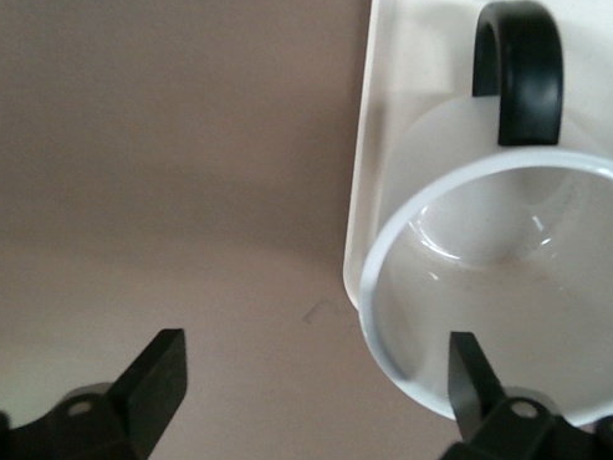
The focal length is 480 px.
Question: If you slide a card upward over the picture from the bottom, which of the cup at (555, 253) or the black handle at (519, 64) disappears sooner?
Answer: the cup

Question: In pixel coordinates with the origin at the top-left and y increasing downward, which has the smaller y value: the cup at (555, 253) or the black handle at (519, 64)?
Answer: the black handle

